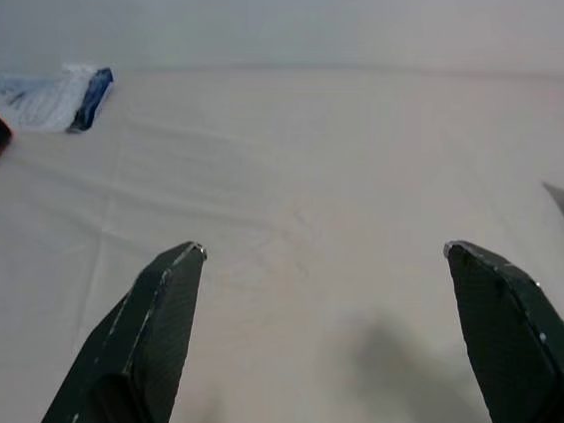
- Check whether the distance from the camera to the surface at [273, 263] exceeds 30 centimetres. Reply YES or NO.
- YES.
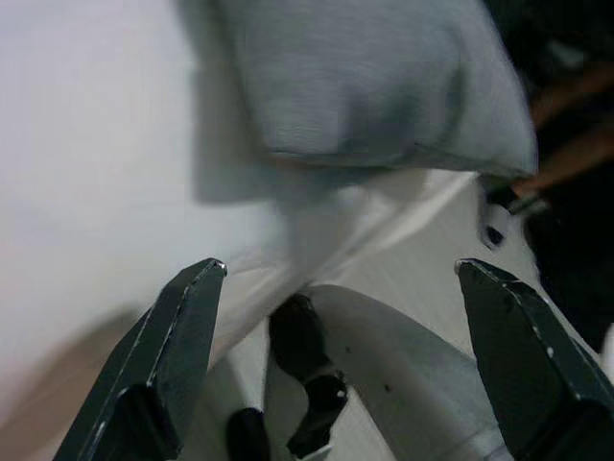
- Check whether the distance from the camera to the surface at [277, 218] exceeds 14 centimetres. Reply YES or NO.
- YES.
